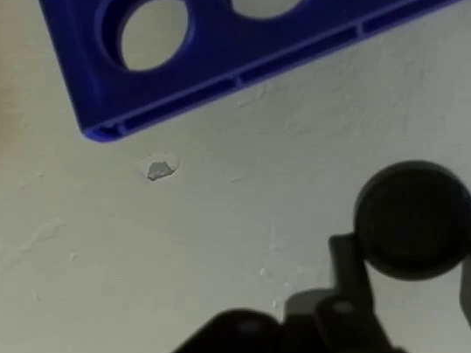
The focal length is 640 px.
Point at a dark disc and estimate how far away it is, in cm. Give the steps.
Location: (416, 218)
Opposite edges: (416, 161), (416, 280)
Span in pixels = 280 - 161 = 119 px
True span: about 3.1 cm
Distance from the camera = focal length * true span / span in pixels = 640 * 3.1 / 119 = 16.7 cm
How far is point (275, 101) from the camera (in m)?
0.327
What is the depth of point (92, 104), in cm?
17.0
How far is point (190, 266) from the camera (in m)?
0.319
